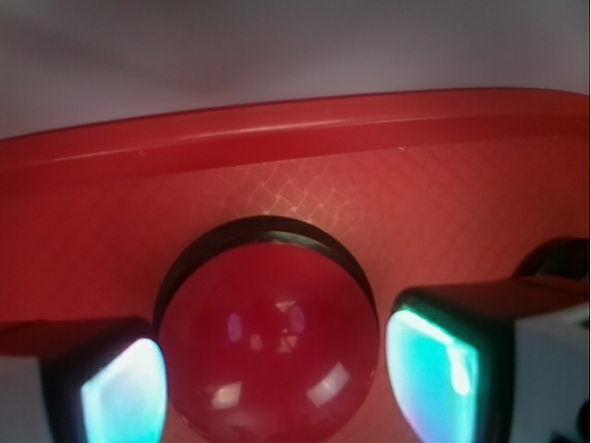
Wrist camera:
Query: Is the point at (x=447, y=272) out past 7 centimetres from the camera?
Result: yes
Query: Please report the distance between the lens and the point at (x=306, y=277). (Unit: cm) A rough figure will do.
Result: I'd estimate 9 centimetres.
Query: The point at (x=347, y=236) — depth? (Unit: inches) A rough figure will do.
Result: Roughly 5 inches.
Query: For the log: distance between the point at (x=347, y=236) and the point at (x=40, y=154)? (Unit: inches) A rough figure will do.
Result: They're about 5 inches apart.
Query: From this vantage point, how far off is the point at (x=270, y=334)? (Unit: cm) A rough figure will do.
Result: 9 centimetres.
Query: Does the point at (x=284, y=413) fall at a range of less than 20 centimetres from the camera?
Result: yes
